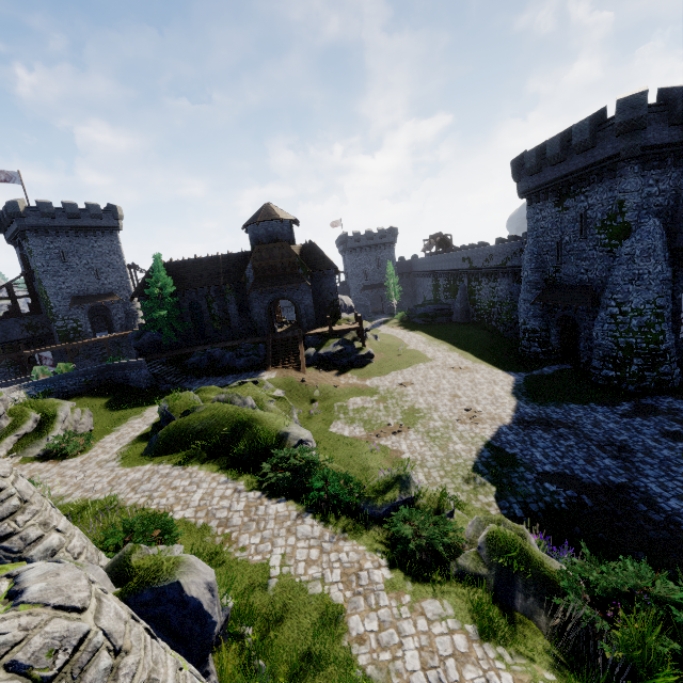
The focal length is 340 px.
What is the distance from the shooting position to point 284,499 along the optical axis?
11234mm

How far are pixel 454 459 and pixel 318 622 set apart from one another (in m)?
10.8

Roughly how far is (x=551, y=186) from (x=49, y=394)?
4126cm

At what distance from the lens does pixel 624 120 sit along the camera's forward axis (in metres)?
19.0

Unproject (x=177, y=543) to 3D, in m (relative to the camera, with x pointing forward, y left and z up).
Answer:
(8.64, 4.14, -5.12)

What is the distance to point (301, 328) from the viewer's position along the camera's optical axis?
35344 mm

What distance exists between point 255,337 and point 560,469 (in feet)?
92.2

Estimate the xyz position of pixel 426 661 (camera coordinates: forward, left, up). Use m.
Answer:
(6.33, -1.57, -5.92)

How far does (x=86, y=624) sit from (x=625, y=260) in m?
27.7

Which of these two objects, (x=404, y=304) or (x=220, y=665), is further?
(x=404, y=304)

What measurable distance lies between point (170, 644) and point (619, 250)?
27.7 meters

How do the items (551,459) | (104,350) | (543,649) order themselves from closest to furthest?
(543,649), (551,459), (104,350)

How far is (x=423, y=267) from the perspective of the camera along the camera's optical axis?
65.6 metres

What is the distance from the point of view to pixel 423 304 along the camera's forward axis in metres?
56.6

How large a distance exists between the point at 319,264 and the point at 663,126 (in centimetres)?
2765

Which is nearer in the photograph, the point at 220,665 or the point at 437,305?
the point at 220,665

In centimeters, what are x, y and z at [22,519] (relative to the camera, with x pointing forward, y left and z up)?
(563, 525, -293)

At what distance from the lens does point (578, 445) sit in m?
16.2

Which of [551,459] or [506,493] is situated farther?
[551,459]

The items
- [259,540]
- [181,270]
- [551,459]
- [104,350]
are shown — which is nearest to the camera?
[259,540]

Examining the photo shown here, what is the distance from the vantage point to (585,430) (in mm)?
17516

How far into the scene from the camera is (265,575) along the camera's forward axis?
843cm

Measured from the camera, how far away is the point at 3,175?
39.7 meters
